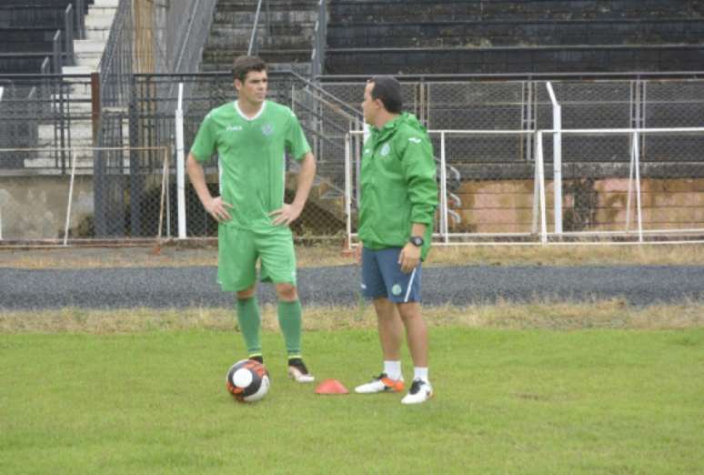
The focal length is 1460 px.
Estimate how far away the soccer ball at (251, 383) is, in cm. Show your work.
Opposite edges: (226, 380), (269, 380)
True span ~ 25.1 cm
Apparent span = 269 - 226 = 43 px
Depth = focal length * true span / apparent span = 1460 * 25.1 / 43 = 852.2 cm
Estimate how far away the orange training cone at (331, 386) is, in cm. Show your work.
Opposite edges: (314, 390), (348, 390)
True span ~ 20.4 cm
Apparent span = 348 - 314 = 34 px
Depth = focal length * true span / apparent span = 1460 * 20.4 / 34 = 876.0 cm
